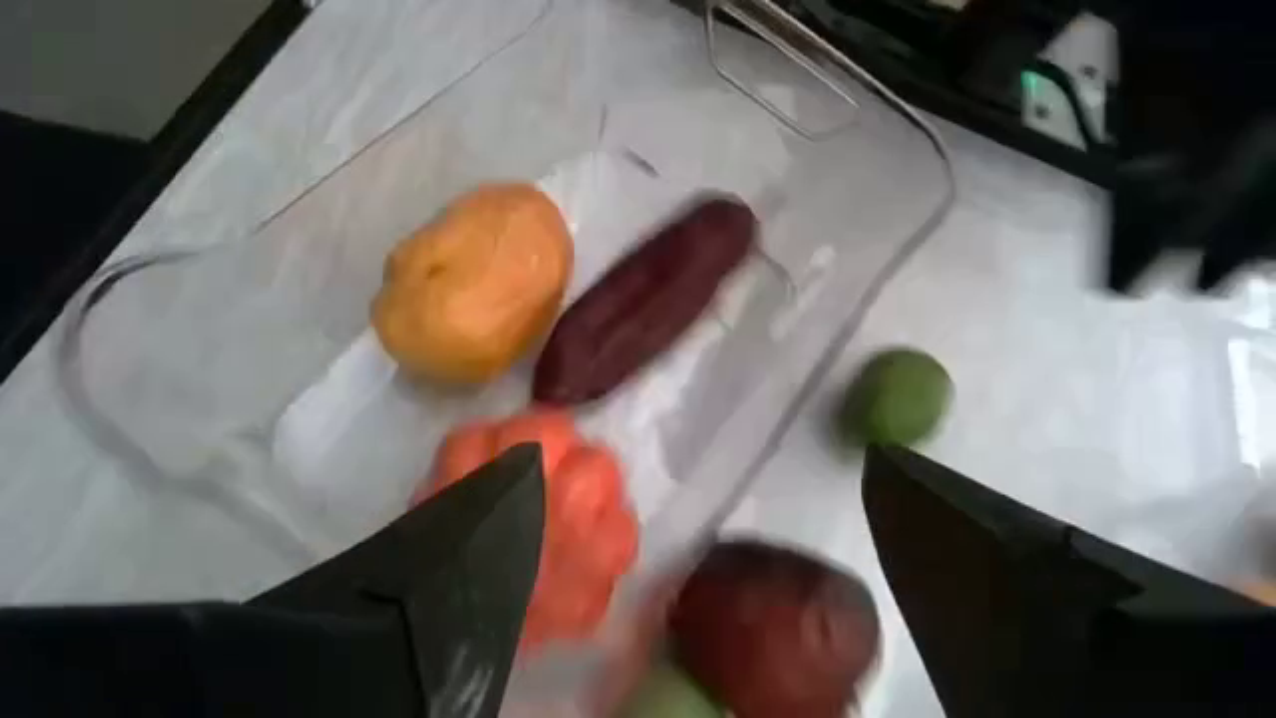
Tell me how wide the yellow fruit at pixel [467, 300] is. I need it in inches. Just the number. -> 2.2
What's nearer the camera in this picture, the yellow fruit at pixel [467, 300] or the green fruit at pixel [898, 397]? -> yellow fruit
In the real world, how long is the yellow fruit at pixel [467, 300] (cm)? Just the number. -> 8.3
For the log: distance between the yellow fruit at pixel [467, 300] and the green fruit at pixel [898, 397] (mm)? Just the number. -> 180
